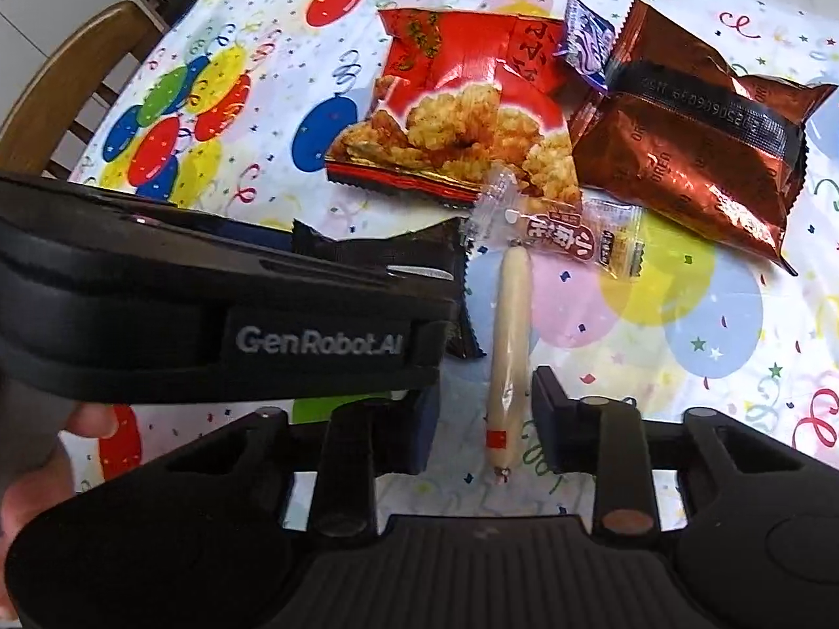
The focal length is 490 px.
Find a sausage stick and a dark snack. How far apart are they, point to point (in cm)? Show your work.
Sausage stick: at (509, 370), depth ≈ 17.2 cm
Dark snack: at (441, 246), depth ≈ 18.1 cm
Gap in the image plane ≈ 5.1 cm
Depth gap = 18.1 - 17.2 = 0.9 cm
Distance = sqrt(gap in the image plane^2 + depth gap^2) = sqrt(5.1^2 + 0.9^2) = 5.2 cm
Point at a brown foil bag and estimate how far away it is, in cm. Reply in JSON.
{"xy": [706, 145], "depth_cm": 16.2}
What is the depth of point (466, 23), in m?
0.171
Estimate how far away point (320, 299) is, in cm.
7.4
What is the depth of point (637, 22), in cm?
18.2
